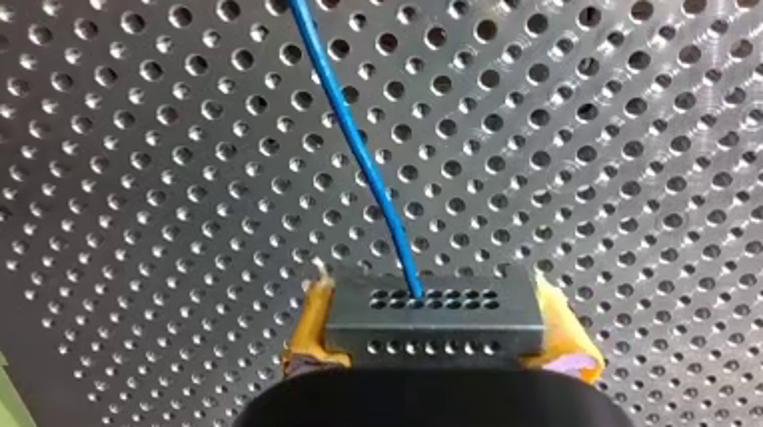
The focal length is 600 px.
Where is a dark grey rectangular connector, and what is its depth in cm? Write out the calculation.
Position in the image: (472, 326)
Edge pixels: (328, 322), (539, 317)
Apparent size = sqrt((539 - 328)^2 + (322 - 317)^2) = 211 px
Real size ≈ 4.0 cm
Distance from the camera = focal length * real size / apparent size = 600 * 4.0 / 211 = 11.4 cm
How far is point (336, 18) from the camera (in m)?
0.24
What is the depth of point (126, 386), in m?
0.36
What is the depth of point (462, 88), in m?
0.25
